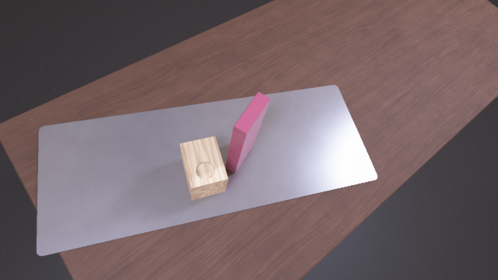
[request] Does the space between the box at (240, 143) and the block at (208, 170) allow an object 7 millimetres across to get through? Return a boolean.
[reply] True
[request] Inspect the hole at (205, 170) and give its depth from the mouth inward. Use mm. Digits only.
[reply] 6
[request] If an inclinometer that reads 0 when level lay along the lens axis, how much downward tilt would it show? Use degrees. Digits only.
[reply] 63
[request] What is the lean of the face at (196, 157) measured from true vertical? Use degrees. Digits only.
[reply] 90
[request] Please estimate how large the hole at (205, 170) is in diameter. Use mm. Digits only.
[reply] 29
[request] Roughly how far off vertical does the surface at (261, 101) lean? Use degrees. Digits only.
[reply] 89
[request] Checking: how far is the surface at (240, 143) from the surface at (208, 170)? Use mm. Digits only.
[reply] 77
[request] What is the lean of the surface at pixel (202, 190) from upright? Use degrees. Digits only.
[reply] 0
